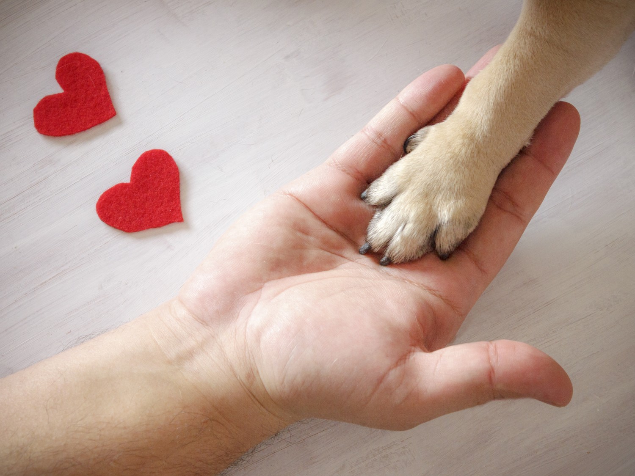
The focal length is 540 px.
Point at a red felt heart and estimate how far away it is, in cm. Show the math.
Pixel: (144, 195)
Endpoints: (110, 225), (176, 166)
Apparent span = √((176 - 110)² + (225 - 166)²) = 89 px
Actual span ≈ 3.5 cm
Depth = focal length · actual span / apparent span = 540 · 3.5 / 89 = 21.2 cm
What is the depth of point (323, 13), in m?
0.225
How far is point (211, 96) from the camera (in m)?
0.221
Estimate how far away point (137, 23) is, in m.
0.222
